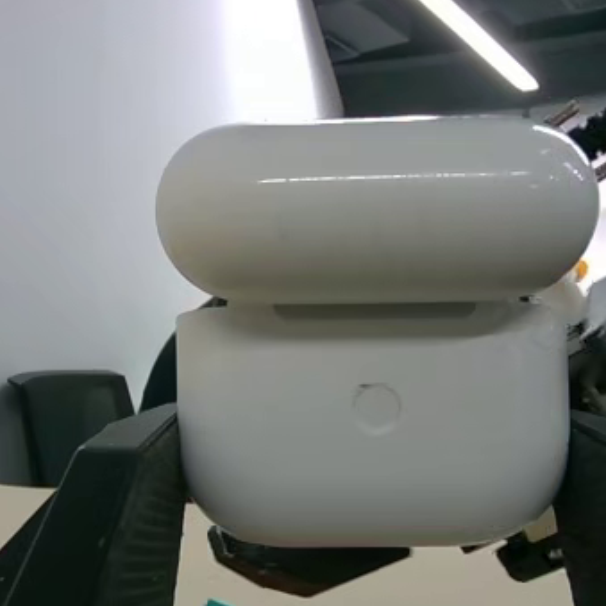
[request] I'm curious how wide the case is. Use inches. Reply in plain English.
[reply] The case: about 2.0 inches.
[request] Estimate the camera's range to the case. Use inches. Reply in plain English.
[reply] Depth: 3.4 inches.
